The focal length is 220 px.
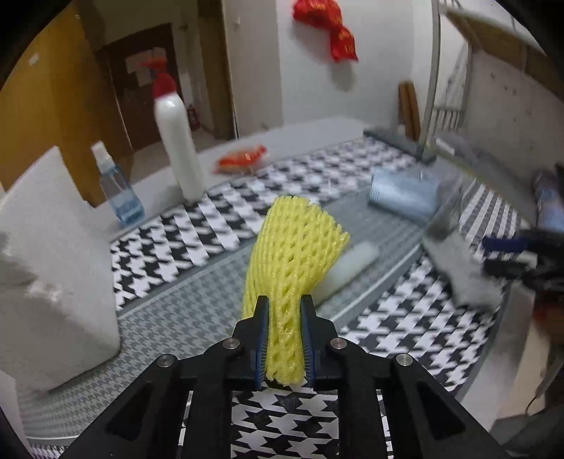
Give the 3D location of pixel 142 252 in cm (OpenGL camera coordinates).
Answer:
(-16.9, -0.8, -22.0)

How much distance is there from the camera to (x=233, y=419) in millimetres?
111

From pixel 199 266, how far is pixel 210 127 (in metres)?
3.022

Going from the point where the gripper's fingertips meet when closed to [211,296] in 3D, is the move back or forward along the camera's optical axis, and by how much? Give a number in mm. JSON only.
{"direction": "forward", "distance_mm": 49}

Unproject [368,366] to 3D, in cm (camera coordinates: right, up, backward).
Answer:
(3.0, -4.2, -6.4)

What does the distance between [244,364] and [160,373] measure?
0.032 m

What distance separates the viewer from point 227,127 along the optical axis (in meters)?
2.419

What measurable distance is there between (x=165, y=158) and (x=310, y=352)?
9.552ft

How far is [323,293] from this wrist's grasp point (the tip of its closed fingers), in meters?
0.053

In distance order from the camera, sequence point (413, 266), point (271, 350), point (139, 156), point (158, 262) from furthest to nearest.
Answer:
point (139, 156) → point (158, 262) → point (413, 266) → point (271, 350)

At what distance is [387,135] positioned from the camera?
1.294 feet

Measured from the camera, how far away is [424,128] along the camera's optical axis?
3.302 feet

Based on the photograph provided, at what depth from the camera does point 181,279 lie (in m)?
0.192

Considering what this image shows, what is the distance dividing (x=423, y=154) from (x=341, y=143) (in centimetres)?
17.4

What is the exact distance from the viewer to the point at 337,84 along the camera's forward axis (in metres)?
1.195

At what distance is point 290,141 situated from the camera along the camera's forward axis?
1.289ft

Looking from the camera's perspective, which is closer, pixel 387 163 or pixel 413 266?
pixel 413 266

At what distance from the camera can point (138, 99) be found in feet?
7.179

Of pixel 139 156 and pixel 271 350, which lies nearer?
pixel 271 350

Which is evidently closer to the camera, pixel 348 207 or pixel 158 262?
pixel 158 262

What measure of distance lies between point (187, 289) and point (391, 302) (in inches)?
7.22

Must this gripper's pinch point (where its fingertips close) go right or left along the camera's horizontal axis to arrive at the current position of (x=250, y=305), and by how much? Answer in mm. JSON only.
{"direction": "left", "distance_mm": 21}

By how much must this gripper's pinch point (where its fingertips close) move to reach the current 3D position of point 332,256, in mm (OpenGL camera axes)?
(31, 28, -6)

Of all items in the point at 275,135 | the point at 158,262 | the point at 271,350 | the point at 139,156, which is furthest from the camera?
the point at 139,156

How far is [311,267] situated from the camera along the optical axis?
0.407ft

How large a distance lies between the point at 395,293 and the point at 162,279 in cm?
22.2

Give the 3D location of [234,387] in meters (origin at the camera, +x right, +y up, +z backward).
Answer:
(-0.018, -0.051, -0.064)
